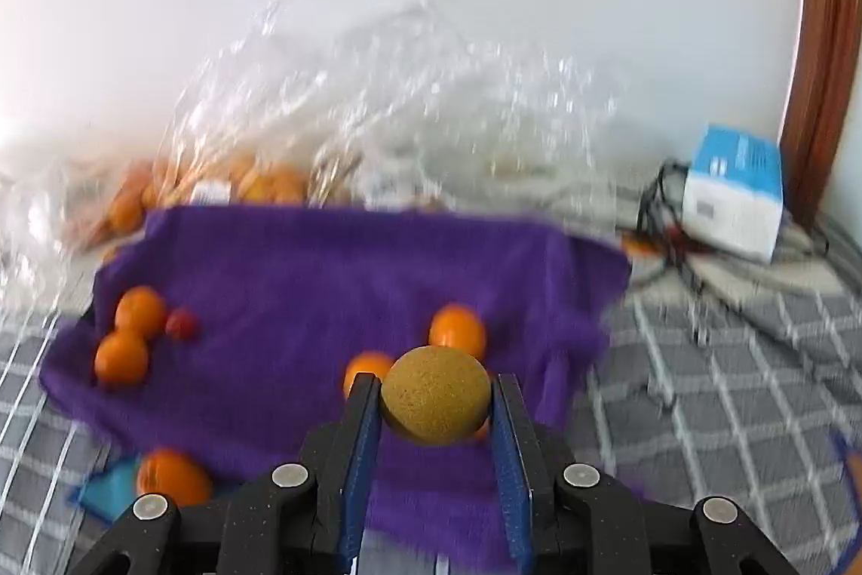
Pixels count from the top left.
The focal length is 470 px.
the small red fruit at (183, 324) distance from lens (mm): 281
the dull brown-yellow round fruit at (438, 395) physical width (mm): 27
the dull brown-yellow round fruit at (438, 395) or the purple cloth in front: dull brown-yellow round fruit
